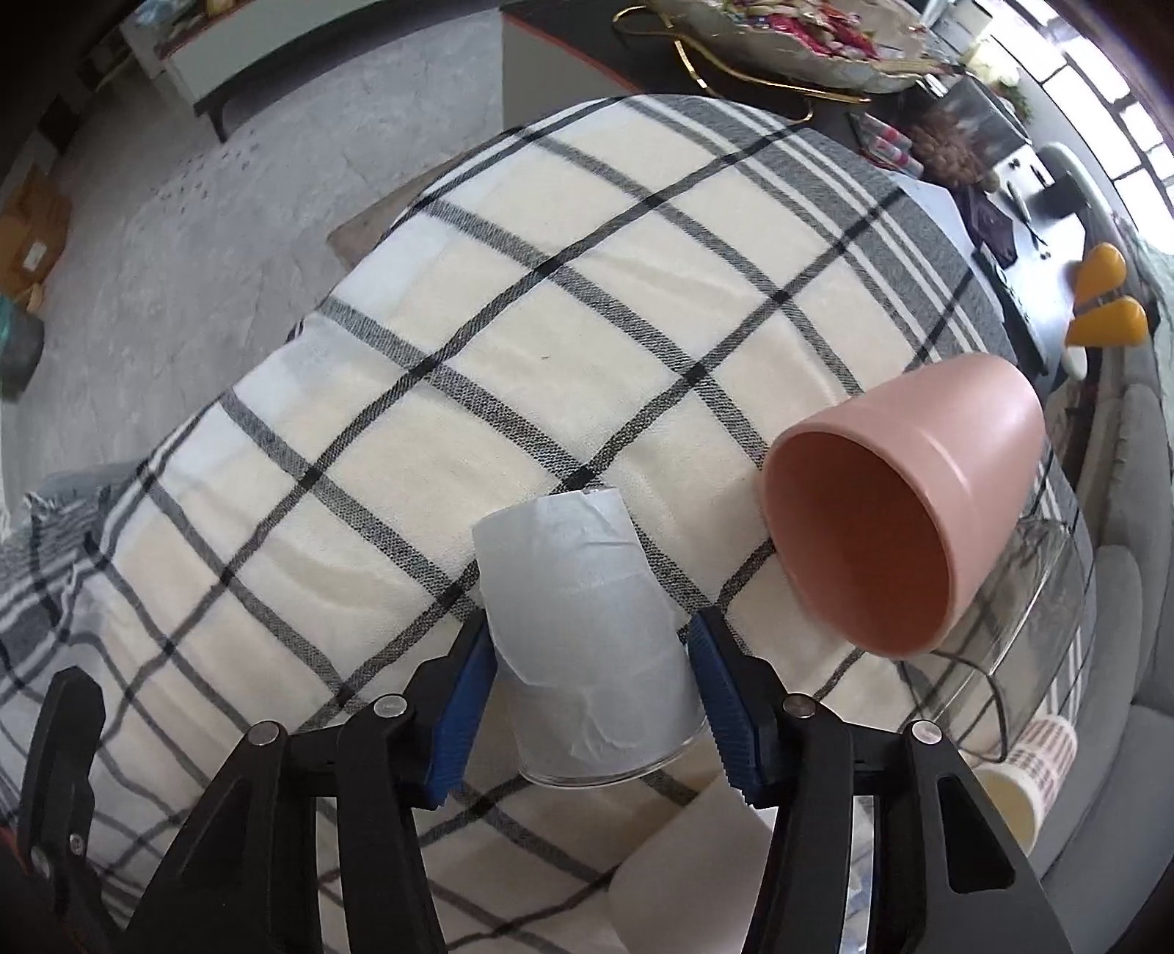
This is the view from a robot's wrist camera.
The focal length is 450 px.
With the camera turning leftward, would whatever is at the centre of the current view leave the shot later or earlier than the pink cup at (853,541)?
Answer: later
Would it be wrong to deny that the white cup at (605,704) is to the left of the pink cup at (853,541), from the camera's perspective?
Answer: yes
